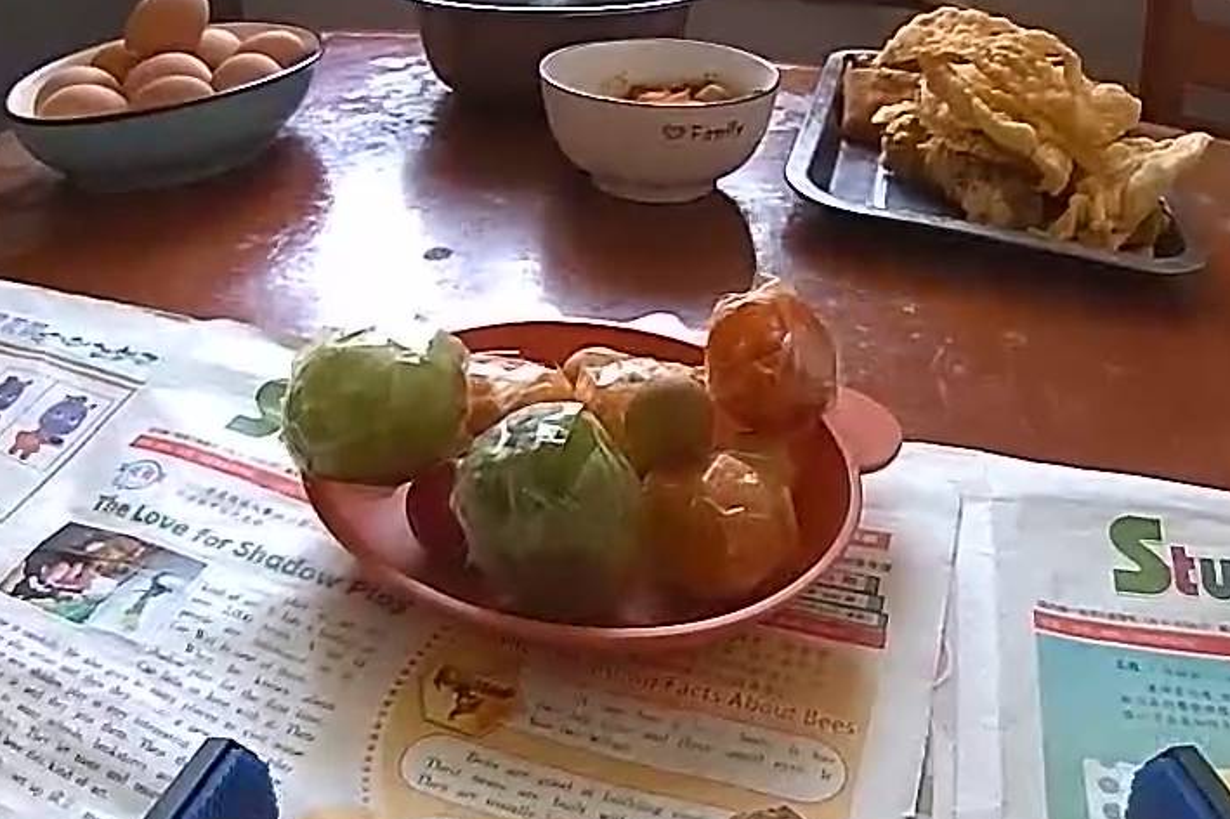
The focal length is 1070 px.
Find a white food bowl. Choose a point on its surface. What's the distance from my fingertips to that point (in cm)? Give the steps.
Where the fingertips would meet: at (707, 756), depth: about 12.9 cm
White food bowl: at (647, 151), depth: about 46.1 cm
Ahead = object depth - fingertip depth = 46.1 - 12.9 = 33.2 cm
Right of the fingertips: about -2.4 cm
Down from the fingertips: about -17.6 cm
Distance = sqrt(ahead^2 + right^2 + down^2) = sqrt(33.2^2 + (-2.4)^2 + (-17.6)^2) = 37.7 cm
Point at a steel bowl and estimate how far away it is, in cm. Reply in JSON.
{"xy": [495, 18], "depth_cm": 52.6}
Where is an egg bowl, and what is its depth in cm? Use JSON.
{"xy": [205, 136], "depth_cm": 47.3}
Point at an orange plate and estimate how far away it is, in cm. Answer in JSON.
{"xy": [861, 434], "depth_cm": 30.9}
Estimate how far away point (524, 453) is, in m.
0.242
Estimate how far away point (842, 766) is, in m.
0.243
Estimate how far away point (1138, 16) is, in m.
1.207
